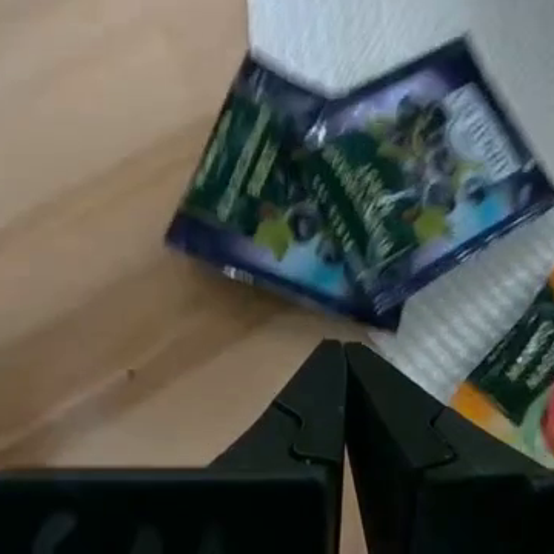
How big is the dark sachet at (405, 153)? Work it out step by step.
Real size ≈ 6.4 cm
Edge pixels: (364, 86), (468, 255)
Size in pixels = √((468 − 364)² + (255 − 86)²) = 198 px
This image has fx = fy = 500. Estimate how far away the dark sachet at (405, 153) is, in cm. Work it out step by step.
Distance from the camera = focal length × real size / size in pixels = 500 × 6.4 / 198 = 16.2 cm
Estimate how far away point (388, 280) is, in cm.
15.4
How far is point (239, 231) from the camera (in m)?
0.151
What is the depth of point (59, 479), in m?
0.034
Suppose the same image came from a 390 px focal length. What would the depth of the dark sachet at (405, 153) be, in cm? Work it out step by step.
Distance from the camera = focal length × real size / size in pixels = 390 × 6.4 / 198 = 12.6 cm
